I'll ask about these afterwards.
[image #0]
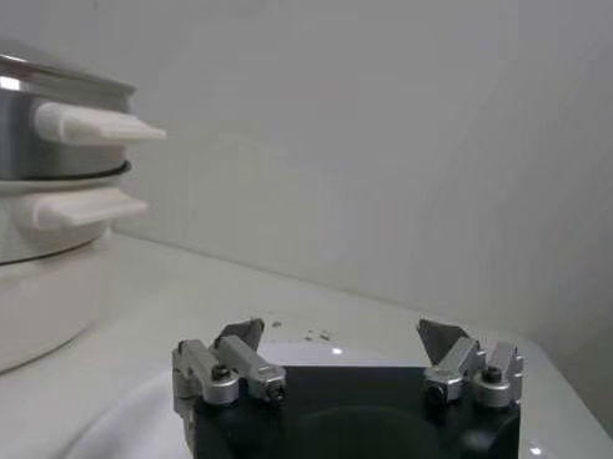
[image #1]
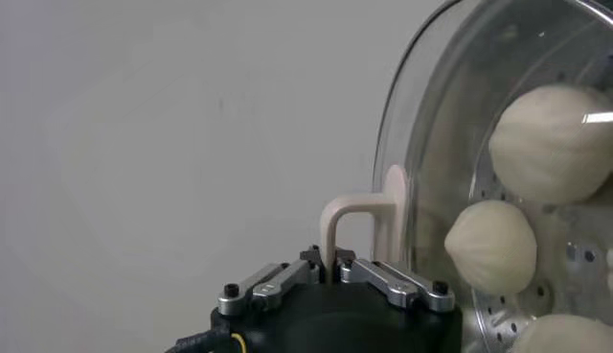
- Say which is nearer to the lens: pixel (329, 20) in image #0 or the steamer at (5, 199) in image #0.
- Looks like the steamer at (5, 199) in image #0.
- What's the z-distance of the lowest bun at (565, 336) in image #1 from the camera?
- 0.179m or so.
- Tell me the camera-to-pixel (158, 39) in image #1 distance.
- That's 0.484m.
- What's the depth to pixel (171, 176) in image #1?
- About 0.500m.
